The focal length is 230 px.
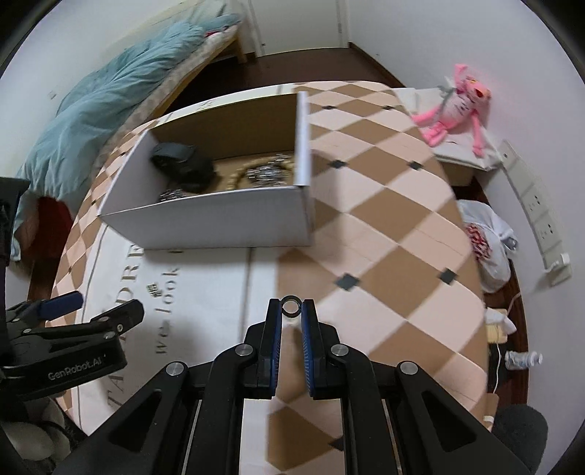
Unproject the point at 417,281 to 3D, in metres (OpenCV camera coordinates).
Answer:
(0.095, 0.024, 0.149)

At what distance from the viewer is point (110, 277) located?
0.195 metres

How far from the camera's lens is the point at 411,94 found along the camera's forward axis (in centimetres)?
63.5

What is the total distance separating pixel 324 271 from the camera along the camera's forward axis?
165mm

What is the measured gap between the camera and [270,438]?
0.379 ft

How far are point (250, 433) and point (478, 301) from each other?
200 millimetres

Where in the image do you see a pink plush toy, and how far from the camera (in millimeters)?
[456,105], 460 millimeters

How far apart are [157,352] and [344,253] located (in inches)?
7.00

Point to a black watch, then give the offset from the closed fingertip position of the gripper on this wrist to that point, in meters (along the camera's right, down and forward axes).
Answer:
(183, 160), offset (-0.103, -0.120, 0.055)

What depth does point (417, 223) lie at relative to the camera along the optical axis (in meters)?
0.169

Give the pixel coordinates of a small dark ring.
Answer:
[291, 307]

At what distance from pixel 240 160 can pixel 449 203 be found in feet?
0.720

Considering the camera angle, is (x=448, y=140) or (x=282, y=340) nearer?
(x=282, y=340)

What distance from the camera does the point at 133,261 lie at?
198mm

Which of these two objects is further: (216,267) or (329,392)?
(216,267)

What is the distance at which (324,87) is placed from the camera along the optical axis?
0.293m

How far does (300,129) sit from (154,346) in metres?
0.207

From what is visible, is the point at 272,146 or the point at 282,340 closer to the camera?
the point at 282,340

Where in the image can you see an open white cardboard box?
(219, 219)

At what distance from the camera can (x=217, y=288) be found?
0.171 metres

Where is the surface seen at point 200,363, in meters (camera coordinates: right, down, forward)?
(-0.069, 0.088, 0.146)
